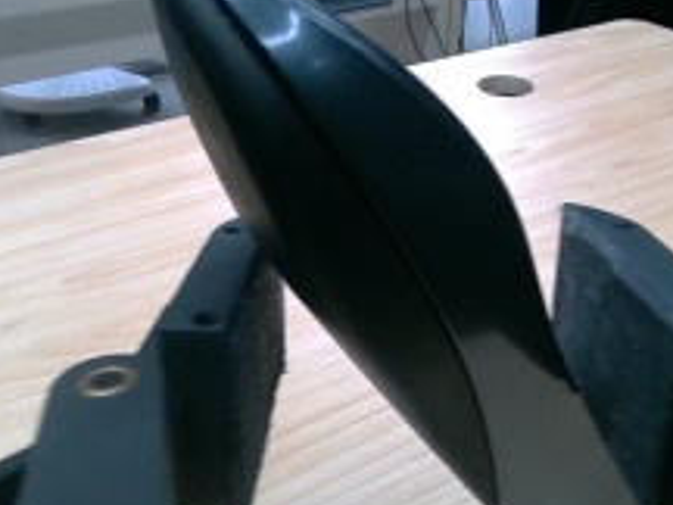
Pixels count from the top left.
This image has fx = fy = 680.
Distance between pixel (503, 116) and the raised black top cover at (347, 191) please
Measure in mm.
502
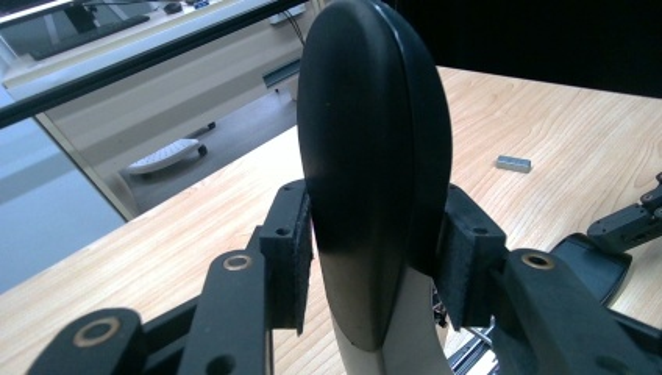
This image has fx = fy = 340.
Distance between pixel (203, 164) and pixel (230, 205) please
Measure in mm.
1487
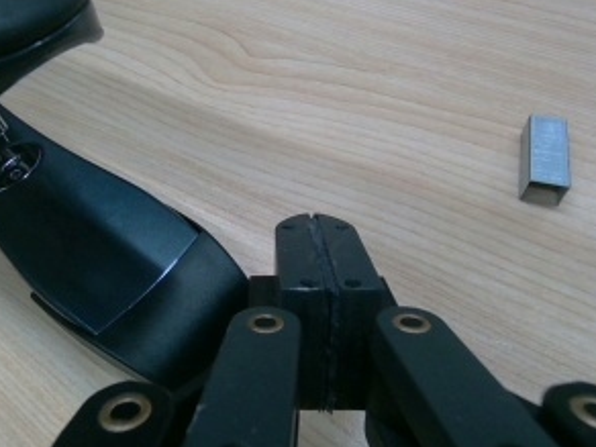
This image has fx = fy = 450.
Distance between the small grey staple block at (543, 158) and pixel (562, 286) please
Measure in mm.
47
